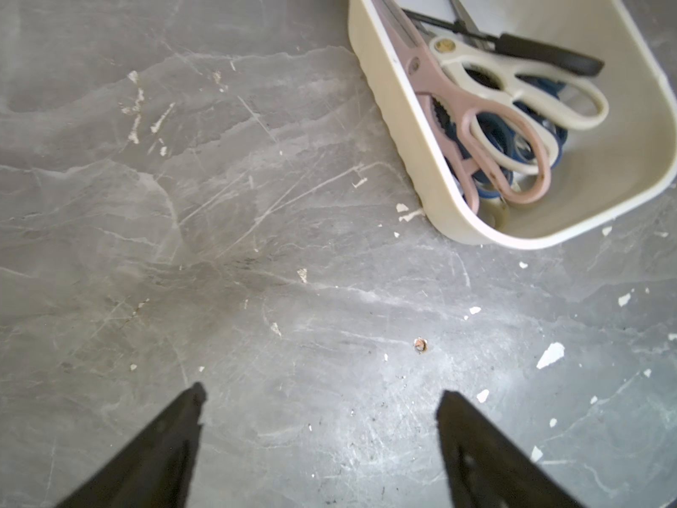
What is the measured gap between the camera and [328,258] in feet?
0.732

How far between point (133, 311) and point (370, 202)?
0.649 ft

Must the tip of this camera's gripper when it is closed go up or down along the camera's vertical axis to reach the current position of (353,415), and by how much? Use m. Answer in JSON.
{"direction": "down", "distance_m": 0.062}

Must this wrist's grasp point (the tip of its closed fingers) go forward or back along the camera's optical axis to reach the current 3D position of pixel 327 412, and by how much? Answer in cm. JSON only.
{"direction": "forward", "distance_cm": 11.4}

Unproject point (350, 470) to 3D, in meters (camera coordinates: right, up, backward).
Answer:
(0.007, -0.145, -0.208)

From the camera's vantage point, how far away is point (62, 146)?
8.11 inches

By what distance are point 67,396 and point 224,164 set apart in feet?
0.638

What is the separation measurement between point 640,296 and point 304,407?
28.0cm

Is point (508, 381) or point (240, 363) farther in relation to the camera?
point (508, 381)

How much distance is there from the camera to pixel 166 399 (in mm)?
197

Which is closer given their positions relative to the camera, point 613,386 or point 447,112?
point 447,112

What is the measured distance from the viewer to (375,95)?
0.235m

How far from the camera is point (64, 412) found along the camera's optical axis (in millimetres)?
187

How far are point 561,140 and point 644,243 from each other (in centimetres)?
11.9

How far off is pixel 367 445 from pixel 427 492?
5.2 centimetres

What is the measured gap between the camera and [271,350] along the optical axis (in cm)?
21.0

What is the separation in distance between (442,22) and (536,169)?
0.151 meters

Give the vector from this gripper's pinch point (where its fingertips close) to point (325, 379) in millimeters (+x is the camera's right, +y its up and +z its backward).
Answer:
(-2, -39, -117)

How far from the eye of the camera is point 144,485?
0.064 m

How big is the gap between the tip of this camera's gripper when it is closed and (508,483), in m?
0.054

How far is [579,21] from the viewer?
216 mm

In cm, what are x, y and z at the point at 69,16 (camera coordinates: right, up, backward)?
(-22.9, 18.9, -21.7)

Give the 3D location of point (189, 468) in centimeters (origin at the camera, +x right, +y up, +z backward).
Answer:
(-4.7, -6.3, -8.6)

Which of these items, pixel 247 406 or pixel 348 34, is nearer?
pixel 247 406

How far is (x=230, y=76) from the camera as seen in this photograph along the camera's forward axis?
0.230 meters
